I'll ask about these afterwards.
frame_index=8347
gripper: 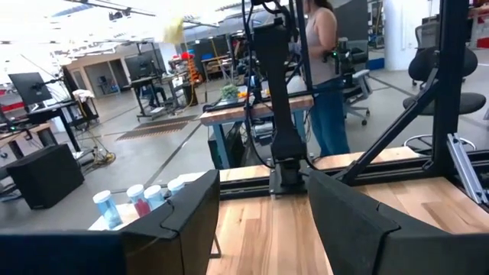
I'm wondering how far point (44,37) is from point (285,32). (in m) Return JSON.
{"answer_m": 5.76}
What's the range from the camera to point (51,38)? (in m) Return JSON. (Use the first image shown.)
{"answer_m": 4.63}
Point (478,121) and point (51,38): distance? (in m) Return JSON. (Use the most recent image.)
{"answer_m": 6.67}
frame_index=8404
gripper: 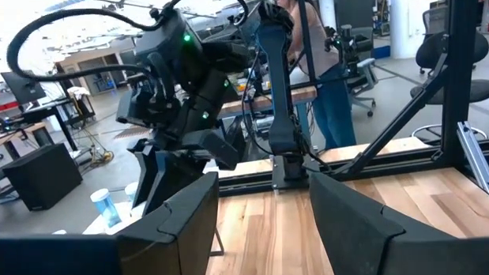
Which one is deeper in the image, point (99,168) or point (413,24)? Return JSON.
{"answer": "point (413,24)"}
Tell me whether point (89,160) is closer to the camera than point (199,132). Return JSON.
{"answer": false}
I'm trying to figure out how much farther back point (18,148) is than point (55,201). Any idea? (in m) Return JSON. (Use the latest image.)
{"answer_m": 0.52}
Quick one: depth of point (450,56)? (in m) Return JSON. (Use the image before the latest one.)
{"answer_m": 0.49}
